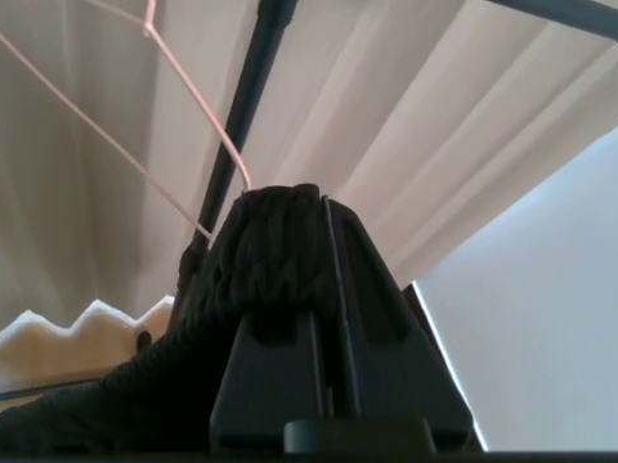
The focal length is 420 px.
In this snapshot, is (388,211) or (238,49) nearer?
(238,49)

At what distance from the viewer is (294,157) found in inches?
28.67

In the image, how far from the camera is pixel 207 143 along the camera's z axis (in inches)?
27.95

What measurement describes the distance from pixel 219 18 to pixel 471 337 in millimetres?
1156

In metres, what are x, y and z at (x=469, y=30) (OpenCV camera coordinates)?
(0.230, -0.290, 0.610)

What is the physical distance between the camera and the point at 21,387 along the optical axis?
98.6cm

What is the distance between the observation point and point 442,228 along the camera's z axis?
1244mm

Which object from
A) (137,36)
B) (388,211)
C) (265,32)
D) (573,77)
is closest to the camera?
(265,32)

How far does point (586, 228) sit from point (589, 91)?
0.324 meters

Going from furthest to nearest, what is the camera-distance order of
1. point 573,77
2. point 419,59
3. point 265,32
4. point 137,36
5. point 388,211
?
1. point 388,211
2. point 573,77
3. point 419,59
4. point 137,36
5. point 265,32

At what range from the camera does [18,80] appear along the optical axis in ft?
1.692

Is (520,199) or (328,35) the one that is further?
(520,199)

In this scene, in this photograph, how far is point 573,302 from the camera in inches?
40.96

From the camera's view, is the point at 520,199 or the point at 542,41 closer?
the point at 542,41

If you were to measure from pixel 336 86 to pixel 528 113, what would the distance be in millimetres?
477

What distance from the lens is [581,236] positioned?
3.374ft

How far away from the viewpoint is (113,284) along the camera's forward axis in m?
1.026

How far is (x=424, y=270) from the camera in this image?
4.799ft

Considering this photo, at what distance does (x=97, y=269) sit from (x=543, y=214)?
3.755 feet

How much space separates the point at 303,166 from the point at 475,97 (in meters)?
0.328

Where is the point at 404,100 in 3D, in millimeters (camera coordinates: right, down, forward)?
(157, -216, 697)

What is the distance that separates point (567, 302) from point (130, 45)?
3.586 ft

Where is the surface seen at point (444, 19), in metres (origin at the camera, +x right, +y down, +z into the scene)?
(0.183, -0.288, 0.573)
